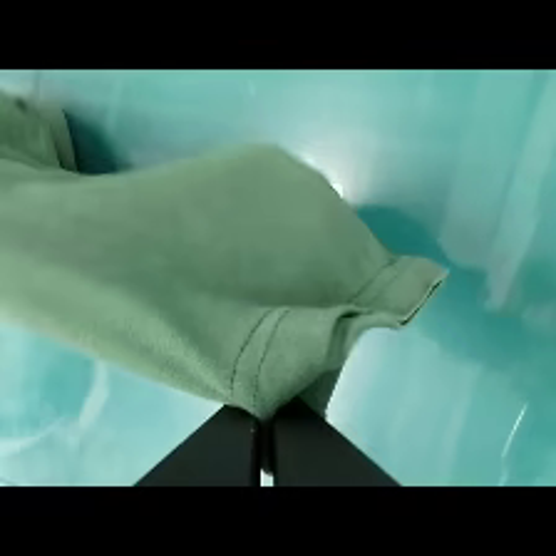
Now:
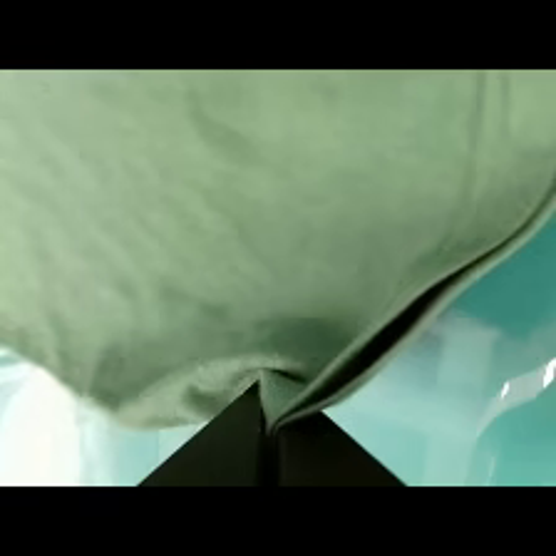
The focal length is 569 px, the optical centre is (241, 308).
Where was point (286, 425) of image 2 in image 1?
on the gripper
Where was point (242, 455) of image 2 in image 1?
on the gripper
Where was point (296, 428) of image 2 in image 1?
on the gripper
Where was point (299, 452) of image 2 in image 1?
on the gripper
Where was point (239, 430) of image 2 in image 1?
on the gripper
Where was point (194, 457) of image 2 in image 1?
on the gripper
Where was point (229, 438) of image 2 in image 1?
on the gripper
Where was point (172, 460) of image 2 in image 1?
on the gripper
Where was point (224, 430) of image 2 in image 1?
on the gripper
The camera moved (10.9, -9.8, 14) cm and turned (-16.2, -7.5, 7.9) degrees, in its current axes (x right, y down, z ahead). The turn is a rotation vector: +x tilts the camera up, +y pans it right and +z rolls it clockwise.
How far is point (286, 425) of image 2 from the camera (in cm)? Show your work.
In image 1: it moves with the camera, so can't triangulate
Depth ≈ 13.3 cm
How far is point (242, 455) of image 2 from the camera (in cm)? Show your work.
In image 1: it moves with the camera, so can't triangulate
Depth ≈ 11.7 cm
